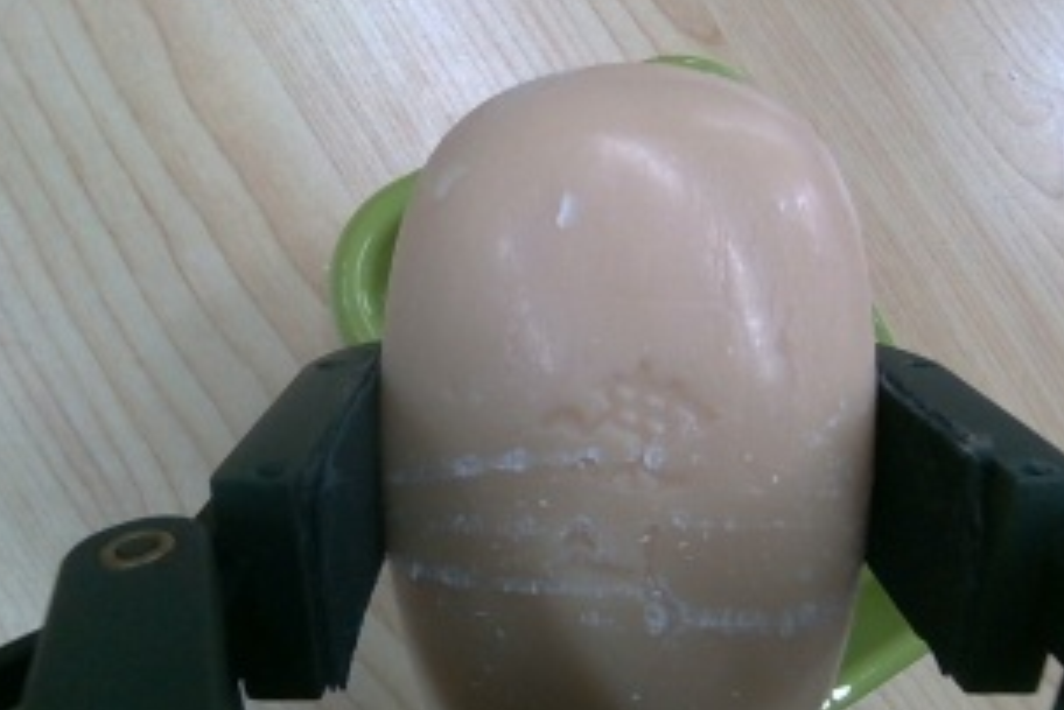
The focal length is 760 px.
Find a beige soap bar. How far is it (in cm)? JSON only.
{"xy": [628, 330], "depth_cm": 7.5}
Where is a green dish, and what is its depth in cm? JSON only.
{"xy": [887, 645], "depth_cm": 15.3}
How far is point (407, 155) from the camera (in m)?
0.172
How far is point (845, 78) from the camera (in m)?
0.188
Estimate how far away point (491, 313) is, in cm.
7.7
